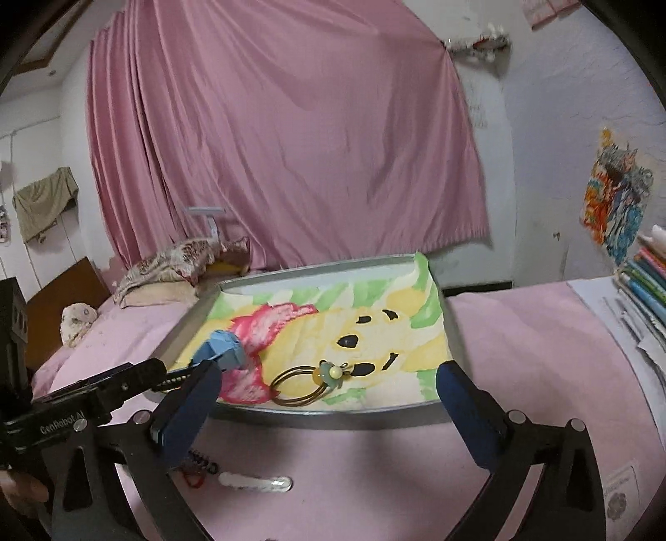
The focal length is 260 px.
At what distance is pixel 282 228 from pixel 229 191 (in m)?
0.35

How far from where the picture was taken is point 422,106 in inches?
33.49

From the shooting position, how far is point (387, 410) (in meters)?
0.15

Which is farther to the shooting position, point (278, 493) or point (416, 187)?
point (416, 187)

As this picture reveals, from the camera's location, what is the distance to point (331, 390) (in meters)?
0.22

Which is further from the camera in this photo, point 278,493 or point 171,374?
point 171,374

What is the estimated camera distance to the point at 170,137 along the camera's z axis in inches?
41.42

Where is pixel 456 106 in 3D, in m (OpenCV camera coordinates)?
(0.557, -0.809, 0.806)

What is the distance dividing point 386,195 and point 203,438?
1160 millimetres

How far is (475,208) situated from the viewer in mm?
1030

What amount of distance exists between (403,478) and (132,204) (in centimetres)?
189.8

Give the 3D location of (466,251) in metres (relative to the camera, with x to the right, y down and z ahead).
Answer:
(0.706, -0.197, 1.176)

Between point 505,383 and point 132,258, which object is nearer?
point 505,383

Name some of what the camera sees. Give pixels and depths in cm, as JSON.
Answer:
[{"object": "white clip", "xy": [254, 483], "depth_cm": 15.1}]

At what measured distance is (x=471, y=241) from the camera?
114.3cm

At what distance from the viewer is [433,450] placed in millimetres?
148

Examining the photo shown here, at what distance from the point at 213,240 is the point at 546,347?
127.5cm

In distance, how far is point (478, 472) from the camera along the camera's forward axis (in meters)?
0.12
